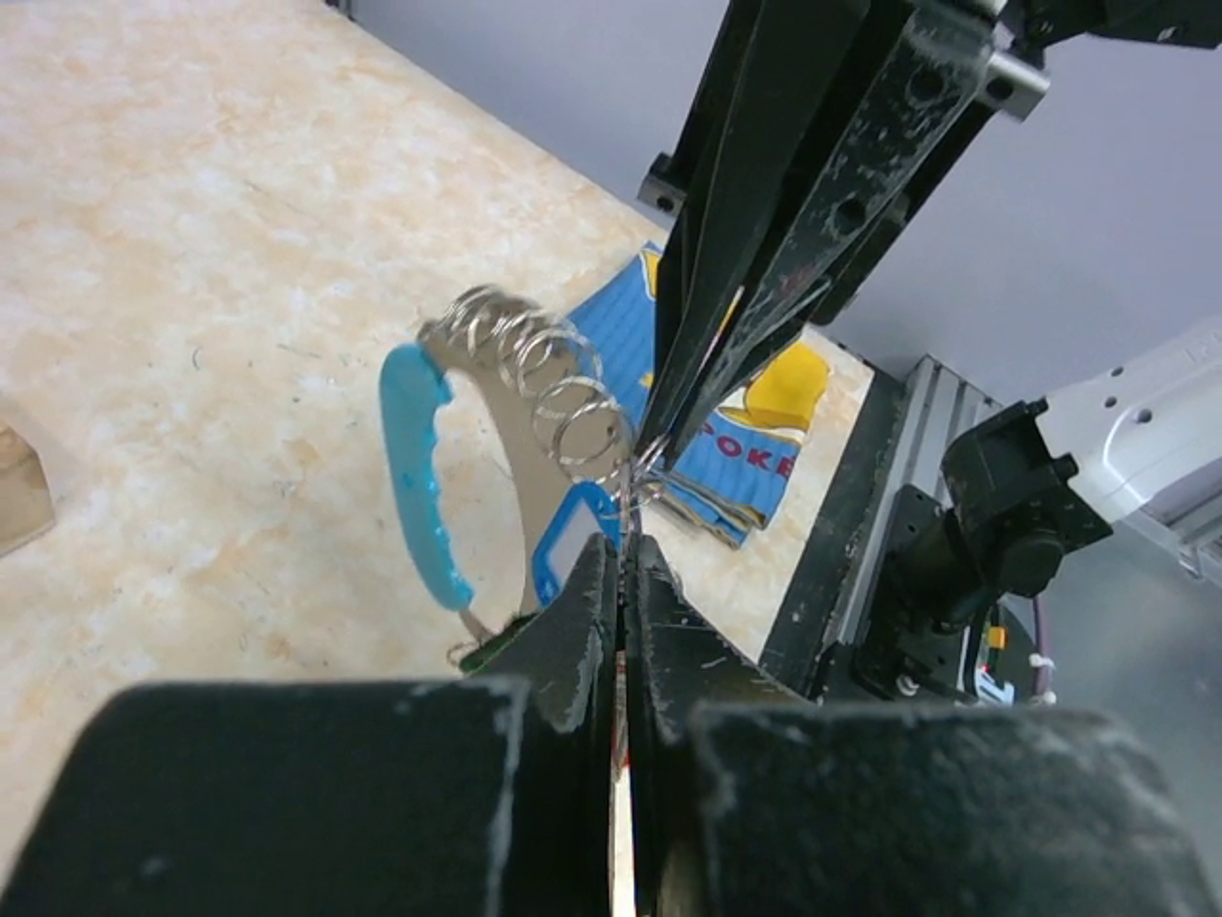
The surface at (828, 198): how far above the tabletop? 280 millimetres
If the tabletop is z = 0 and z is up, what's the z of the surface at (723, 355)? 239 millimetres
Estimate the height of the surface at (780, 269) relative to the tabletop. 261 millimetres
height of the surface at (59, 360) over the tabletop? 0 millimetres
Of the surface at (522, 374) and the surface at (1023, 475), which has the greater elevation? The surface at (522, 374)
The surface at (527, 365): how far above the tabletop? 225 millimetres
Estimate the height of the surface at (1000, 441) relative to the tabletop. 135 millimetres
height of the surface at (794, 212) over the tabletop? 274 millimetres
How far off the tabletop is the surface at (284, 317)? 0 millimetres
